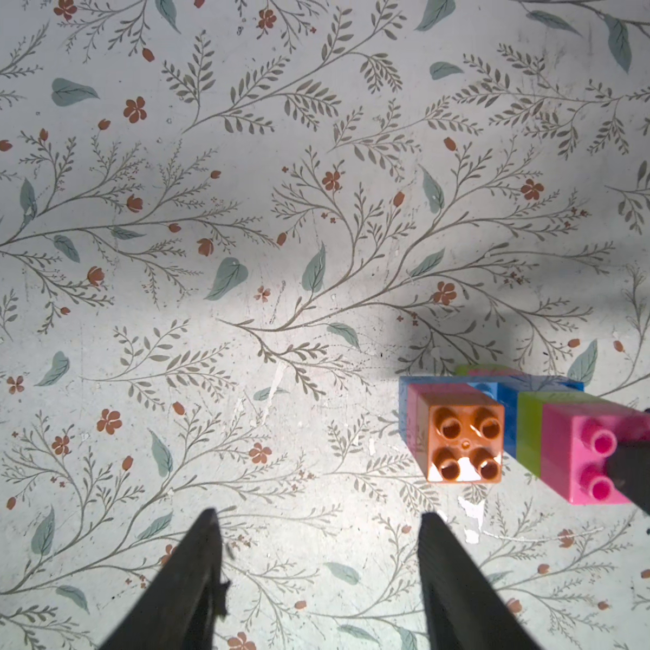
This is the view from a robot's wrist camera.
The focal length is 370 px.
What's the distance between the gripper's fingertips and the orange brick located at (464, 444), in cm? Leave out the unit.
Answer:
8.0
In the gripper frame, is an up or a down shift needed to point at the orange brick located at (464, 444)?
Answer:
down
